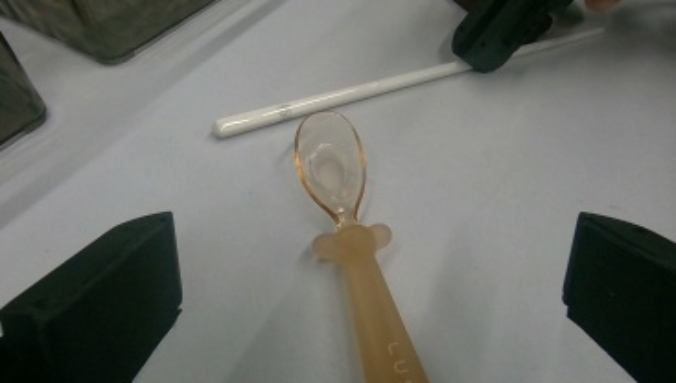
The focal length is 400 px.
<question>What's the range from the camera to the spot at 89,337 in inches?</question>
<answer>2.4 inches</answer>
<question>How far back from the lens is the translucent orange spoon at 350,255 in inches?</question>
<answer>5.3 inches</answer>
<question>Which is closer to where the photo was taken from, the spot at 638,48 or the spot at 575,131?</question>
<answer>the spot at 575,131</answer>
<question>How far off is the spot at 638,48 from the spot at 360,146 in inches?</question>
<answer>8.0 inches</answer>
